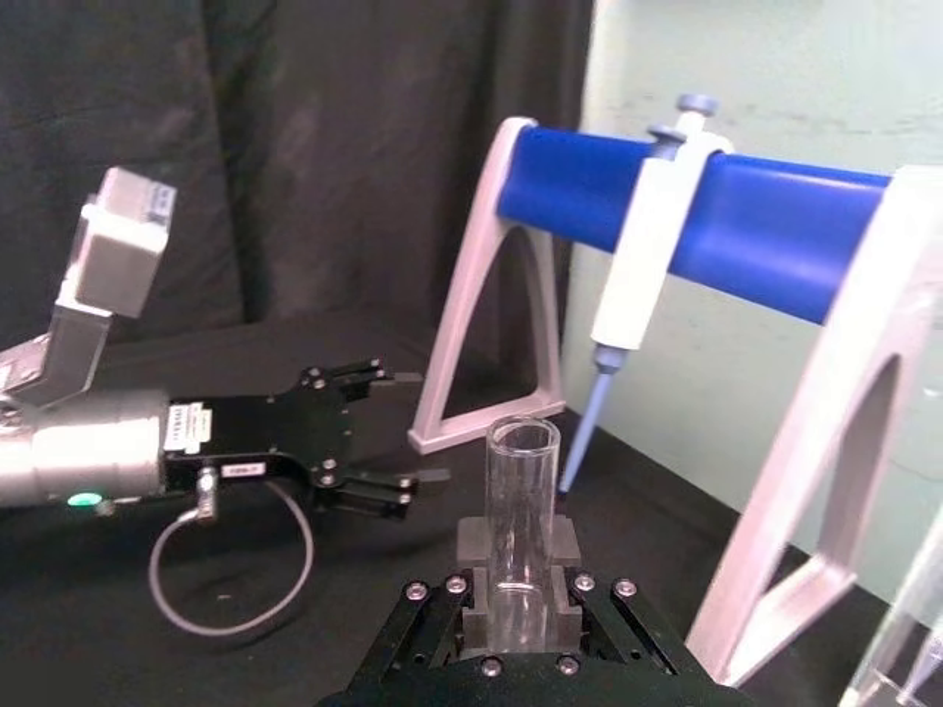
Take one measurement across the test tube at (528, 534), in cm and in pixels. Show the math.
Physical size ≈ 1.5 cm
Edge pixels: (489, 534), (551, 534)
Size in the image = 551 - 489 = 62 px
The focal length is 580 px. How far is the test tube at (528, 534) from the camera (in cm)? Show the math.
Distance from the camera = focal length · physical size / size in the image = 580 · 1.5 / 62 = 14.0 cm
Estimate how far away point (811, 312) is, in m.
0.269
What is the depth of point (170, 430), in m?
0.300
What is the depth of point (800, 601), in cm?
36.5
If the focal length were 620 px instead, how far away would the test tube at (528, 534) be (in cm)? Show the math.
Distance from the camera = focal length · physical size / size in the image = 620 · 1.5 / 62 = 15.0 cm
